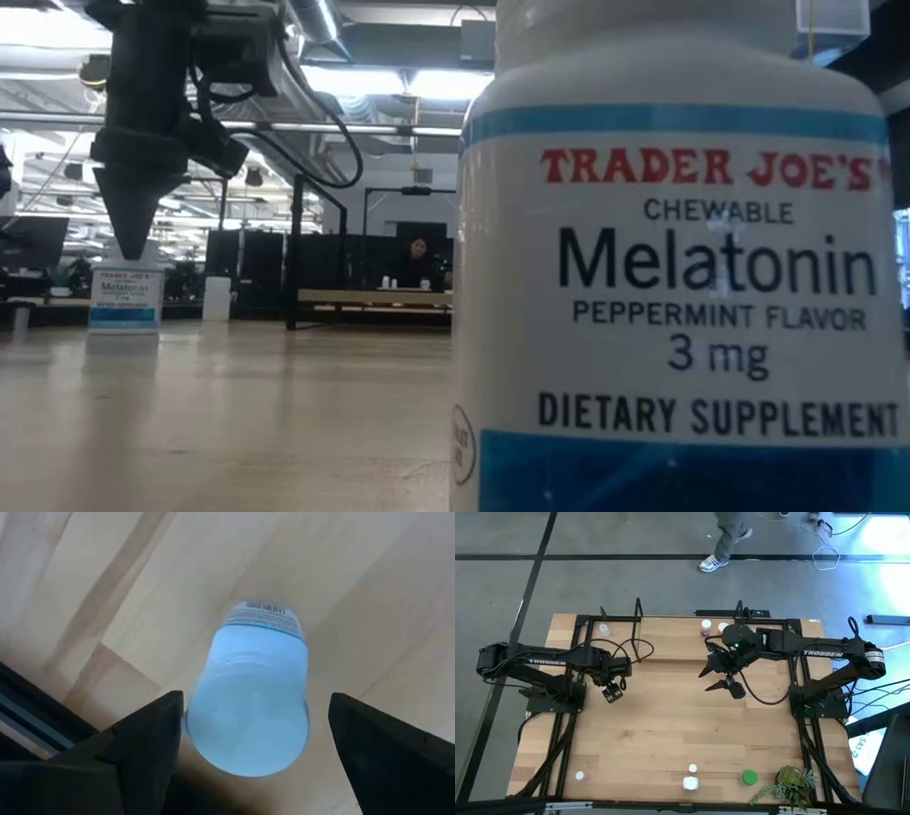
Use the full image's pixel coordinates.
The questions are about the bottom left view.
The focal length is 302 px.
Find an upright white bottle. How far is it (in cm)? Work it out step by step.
Pixel: (249, 699)
Endpoints: (195, 688), (306, 688)
Size in pixels = 306 - 195 = 111 px
Physical size ~ 3.5 cm
Depth = focal length * physical size / size in pixels = 302 * 3.5 / 111 = 9.5 cm
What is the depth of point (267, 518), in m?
0.150
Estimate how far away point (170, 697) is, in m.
0.097
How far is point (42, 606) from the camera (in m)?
0.186
